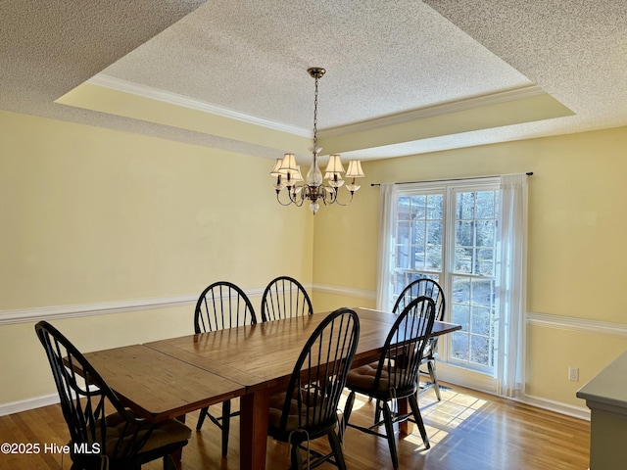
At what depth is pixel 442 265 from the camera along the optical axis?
4.39 metres

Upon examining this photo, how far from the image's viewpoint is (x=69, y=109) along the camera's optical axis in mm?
3170

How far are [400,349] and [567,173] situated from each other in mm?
2185

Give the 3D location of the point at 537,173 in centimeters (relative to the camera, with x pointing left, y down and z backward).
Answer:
(-202, -55, -379)

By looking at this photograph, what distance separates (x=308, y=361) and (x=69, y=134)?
2.86m

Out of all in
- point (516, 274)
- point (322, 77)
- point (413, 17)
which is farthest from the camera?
point (516, 274)

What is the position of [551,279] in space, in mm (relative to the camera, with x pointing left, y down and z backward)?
(-2084, 391, -3682)

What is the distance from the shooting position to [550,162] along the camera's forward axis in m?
3.71

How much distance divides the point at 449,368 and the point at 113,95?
3983mm

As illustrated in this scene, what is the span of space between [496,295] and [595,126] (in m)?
1.65

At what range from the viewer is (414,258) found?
15.3 ft

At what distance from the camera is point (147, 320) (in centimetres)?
404

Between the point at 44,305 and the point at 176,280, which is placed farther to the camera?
the point at 176,280

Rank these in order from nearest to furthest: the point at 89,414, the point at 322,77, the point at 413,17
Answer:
1. the point at 89,414
2. the point at 413,17
3. the point at 322,77

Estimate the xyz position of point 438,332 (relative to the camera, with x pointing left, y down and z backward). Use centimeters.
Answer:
(-91, 71, -306)

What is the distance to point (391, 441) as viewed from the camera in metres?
2.64

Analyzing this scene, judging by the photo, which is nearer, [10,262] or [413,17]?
[413,17]

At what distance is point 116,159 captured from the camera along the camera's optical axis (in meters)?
3.80

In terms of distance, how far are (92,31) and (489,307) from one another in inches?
150

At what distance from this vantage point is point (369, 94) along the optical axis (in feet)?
11.5

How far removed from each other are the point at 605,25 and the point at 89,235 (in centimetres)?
383

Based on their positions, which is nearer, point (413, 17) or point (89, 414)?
point (89, 414)

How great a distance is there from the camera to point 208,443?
9.53ft
